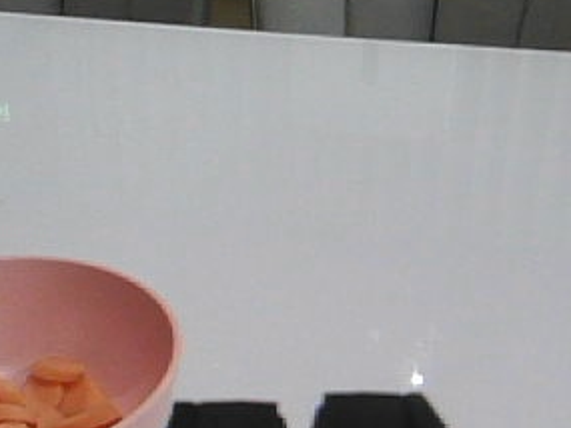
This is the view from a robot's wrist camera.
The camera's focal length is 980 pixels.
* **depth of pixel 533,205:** 60 centimeters
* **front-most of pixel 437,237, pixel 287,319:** pixel 287,319
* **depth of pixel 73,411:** 38 centimeters
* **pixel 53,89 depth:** 75 centimeters
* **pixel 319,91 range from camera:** 77 centimeters
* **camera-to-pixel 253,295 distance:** 50 centimeters
